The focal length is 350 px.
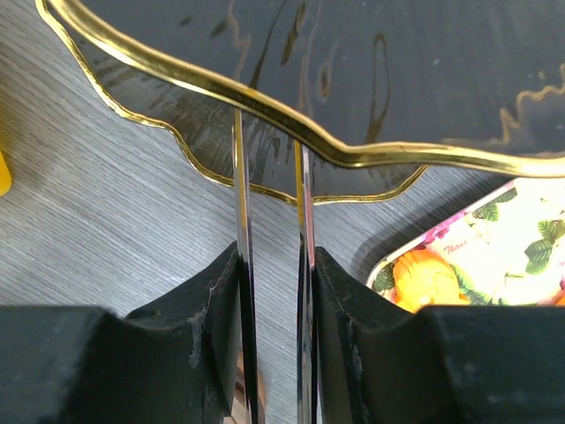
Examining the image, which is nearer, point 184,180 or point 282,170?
point 282,170

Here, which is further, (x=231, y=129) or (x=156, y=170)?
(x=156, y=170)

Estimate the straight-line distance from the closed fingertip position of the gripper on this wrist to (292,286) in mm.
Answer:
57

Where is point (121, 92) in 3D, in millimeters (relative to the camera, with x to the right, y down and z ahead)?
(-66, -49, 140)

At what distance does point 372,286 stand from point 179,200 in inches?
4.66

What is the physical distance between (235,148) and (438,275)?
125mm

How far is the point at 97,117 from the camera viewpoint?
0.173 metres

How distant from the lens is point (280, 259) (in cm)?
19.6

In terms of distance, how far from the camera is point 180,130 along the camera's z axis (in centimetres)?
14.2

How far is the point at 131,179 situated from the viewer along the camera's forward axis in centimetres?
18.1

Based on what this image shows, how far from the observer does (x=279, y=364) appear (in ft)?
0.686

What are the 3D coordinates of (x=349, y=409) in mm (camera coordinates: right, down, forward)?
(13, 40, 69)

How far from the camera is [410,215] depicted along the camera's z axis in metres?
0.198

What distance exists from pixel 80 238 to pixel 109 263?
2.0 cm

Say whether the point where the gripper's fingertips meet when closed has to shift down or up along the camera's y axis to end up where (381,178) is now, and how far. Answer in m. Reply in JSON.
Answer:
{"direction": "up", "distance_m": 0.033}

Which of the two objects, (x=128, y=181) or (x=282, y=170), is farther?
(x=128, y=181)

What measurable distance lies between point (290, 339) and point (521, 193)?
0.160m

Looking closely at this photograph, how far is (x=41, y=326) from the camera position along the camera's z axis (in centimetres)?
3.3

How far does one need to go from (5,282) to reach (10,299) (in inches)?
0.41

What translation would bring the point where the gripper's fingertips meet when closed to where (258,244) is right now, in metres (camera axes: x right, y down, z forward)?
(-0.012, 0.000, 0.044)

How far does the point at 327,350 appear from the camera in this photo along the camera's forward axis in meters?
0.086

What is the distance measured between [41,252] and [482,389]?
0.700 feet

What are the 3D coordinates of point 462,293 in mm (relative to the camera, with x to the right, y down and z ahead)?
(107, 49, 207)

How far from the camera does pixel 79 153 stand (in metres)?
0.176

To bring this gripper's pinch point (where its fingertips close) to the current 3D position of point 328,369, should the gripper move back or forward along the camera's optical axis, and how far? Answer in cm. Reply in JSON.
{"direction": "back", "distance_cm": 6.7}
